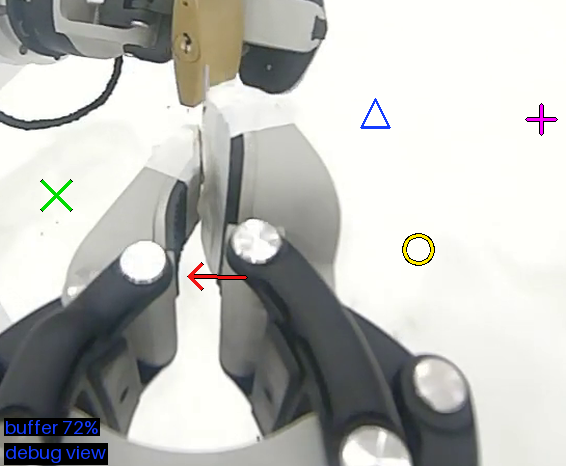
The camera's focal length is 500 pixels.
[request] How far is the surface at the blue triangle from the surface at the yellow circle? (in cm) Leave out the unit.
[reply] 12.1
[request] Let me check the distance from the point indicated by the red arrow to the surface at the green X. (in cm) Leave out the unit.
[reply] 16.3
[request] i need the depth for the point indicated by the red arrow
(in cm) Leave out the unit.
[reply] 41.8
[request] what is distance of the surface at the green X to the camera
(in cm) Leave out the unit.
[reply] 46.1
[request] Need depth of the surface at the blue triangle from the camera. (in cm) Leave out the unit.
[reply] 44.3
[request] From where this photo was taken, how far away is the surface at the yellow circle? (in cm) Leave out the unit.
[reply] 40.1
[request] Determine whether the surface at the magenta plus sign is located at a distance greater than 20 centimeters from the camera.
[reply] Yes.
